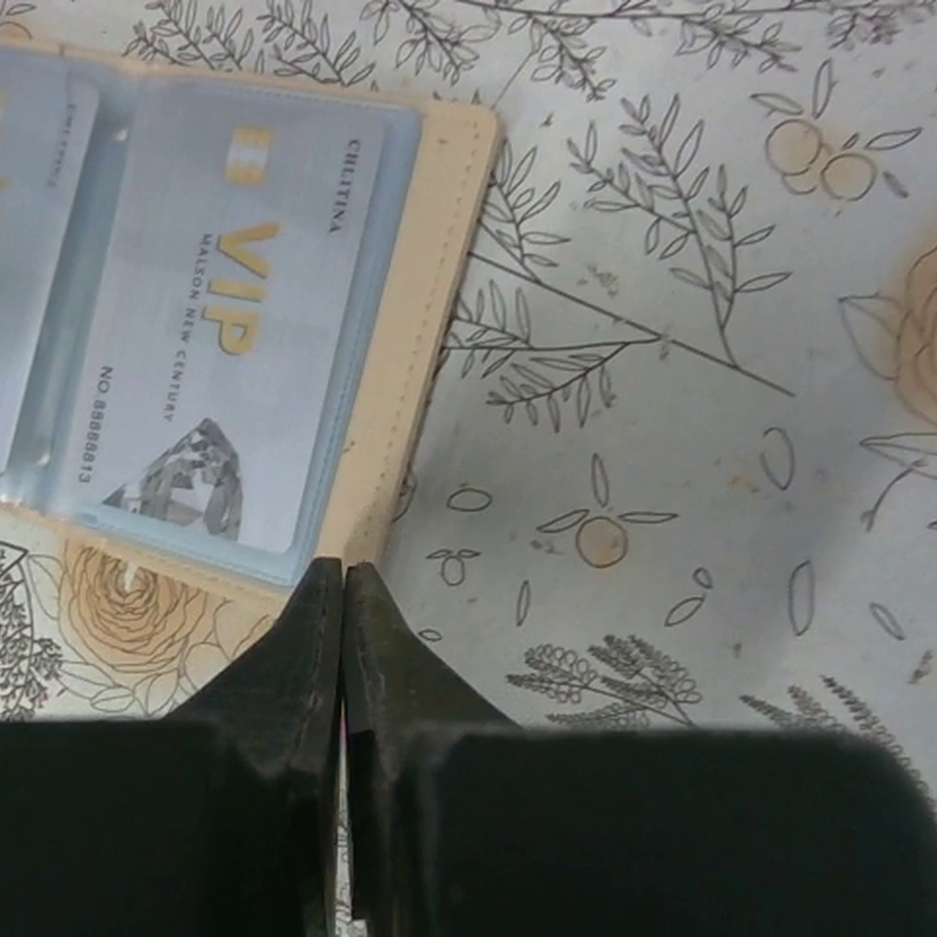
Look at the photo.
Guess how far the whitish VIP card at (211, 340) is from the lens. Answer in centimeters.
I'd say 17.1 centimeters.
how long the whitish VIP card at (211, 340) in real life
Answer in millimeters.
Looks like 89 millimeters.
